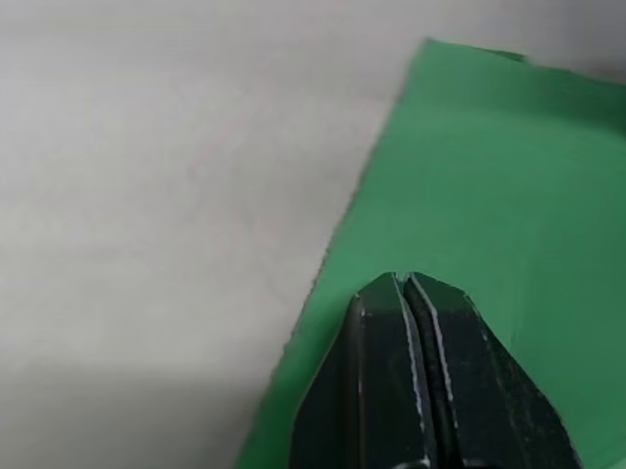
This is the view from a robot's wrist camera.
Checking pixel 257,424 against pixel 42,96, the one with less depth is pixel 257,424.
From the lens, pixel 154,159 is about 12.5 centimeters away.
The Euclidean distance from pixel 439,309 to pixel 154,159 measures 7.3 centimeters.
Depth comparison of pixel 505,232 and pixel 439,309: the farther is pixel 505,232.
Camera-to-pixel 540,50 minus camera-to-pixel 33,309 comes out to 2.8 centimeters.
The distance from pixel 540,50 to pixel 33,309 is 11.9 centimeters.
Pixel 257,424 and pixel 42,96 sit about 9.5 centimeters from each other.
